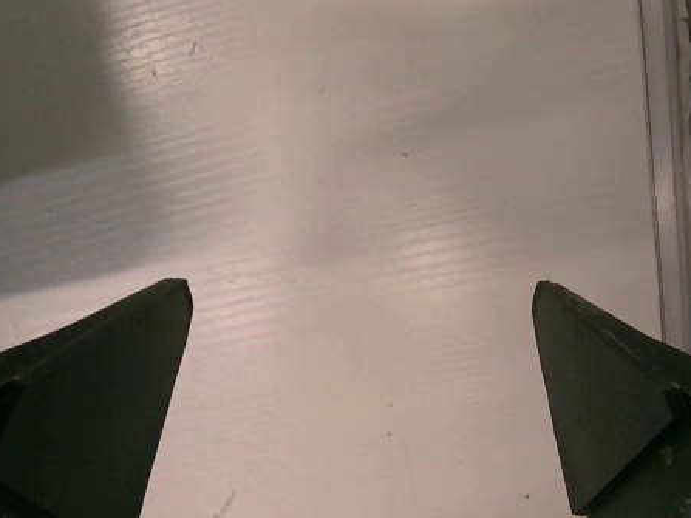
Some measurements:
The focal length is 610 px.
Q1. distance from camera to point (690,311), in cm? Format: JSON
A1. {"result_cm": 26.8}

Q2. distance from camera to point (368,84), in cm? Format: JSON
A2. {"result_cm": 22.0}

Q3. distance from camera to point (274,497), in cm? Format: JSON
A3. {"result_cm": 30.0}

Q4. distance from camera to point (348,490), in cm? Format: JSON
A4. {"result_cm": 30.0}

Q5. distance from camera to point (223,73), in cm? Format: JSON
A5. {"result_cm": 21.7}

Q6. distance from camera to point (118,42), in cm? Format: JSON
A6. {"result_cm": 21.2}

